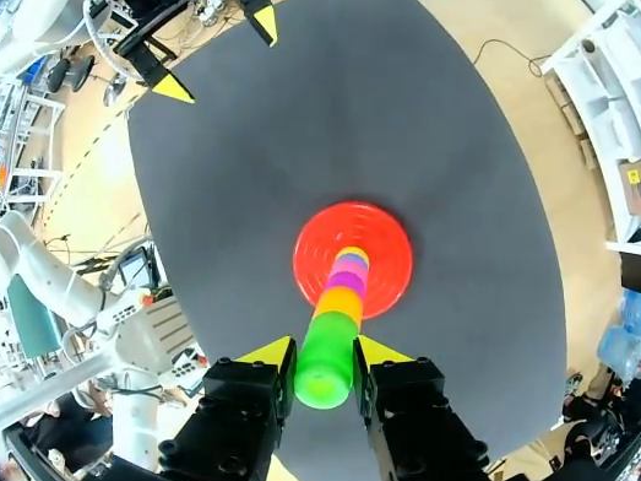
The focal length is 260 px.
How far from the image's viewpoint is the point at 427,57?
1.053ft

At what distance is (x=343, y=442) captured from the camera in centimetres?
40.5

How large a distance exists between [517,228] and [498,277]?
3.32 inches

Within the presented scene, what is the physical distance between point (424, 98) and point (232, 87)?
326 millimetres

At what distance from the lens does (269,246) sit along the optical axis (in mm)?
395

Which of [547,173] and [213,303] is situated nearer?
[213,303]

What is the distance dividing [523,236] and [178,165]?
609mm

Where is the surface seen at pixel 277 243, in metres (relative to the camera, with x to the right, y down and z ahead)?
(-0.065, 0.005, 0.392)

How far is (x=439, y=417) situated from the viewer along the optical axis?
5.8 centimetres

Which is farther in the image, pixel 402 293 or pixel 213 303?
pixel 213 303

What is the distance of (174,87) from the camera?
0.545ft

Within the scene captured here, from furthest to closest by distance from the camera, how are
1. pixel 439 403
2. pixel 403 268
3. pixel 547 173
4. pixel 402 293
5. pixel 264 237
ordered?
pixel 547 173, pixel 264 237, pixel 402 293, pixel 403 268, pixel 439 403

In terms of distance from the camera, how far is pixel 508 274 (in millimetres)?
328

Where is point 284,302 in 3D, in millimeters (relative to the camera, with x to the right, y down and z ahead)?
(-56, 97, 398)

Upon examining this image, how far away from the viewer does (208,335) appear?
0.433 meters

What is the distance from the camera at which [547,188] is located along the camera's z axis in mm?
892

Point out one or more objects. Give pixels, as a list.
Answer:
- green cylinder (324, 371)

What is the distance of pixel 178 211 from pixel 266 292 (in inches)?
8.78
